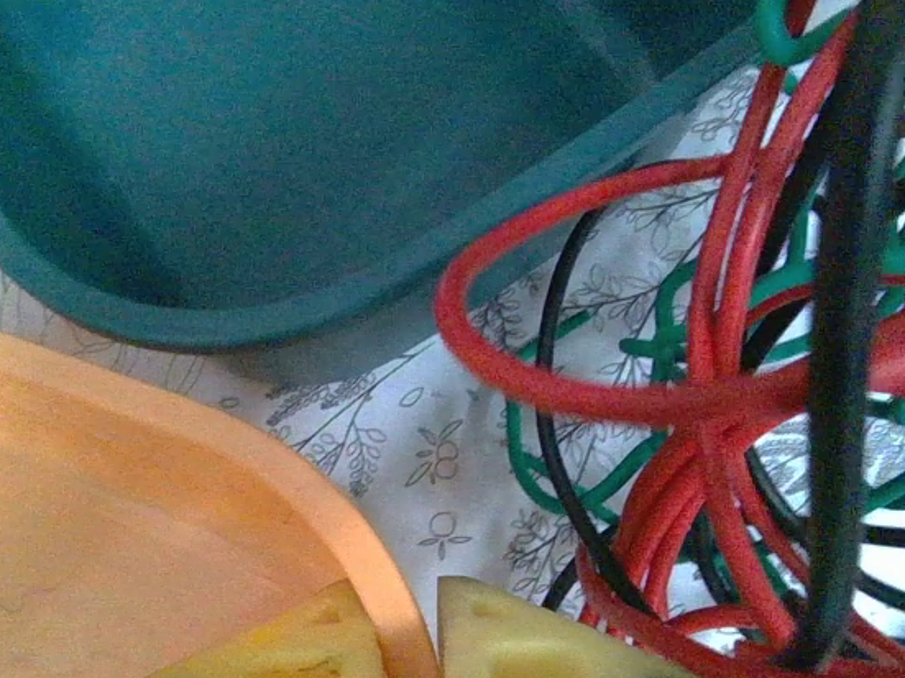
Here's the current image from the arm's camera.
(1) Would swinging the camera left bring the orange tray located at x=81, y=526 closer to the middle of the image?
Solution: Yes.
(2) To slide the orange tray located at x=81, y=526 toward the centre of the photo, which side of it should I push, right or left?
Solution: Left.
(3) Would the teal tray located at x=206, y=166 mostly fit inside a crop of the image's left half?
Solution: Yes.
